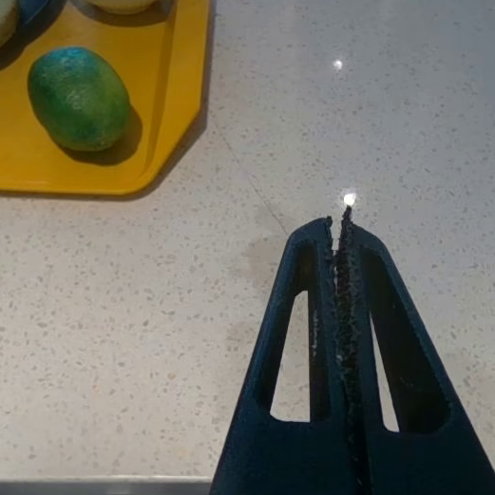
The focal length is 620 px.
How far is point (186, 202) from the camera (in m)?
0.415
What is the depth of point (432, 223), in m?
0.415
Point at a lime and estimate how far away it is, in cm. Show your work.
Pixel: (74, 84)
Edge pixels: (48, 52), (110, 146)
Span in the image = sqrt((110 - 48)^2 + (146 - 52)^2) = 113 px
Real span: about 7.0 cm
Depth = focal length * real span / span in the image = 620 * 7.0 / 113 = 38.4 cm
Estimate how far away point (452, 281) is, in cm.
39.3
